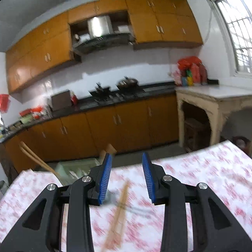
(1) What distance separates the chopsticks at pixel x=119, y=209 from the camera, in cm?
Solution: 29.8 cm
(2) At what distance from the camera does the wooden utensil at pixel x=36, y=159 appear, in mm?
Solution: 240 mm
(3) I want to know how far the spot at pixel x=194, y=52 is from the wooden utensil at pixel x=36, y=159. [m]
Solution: 2.484 m
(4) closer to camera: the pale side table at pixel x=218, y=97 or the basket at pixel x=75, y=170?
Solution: the basket
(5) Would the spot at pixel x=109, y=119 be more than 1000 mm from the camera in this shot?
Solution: yes
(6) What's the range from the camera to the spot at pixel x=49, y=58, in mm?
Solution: 1320 mm
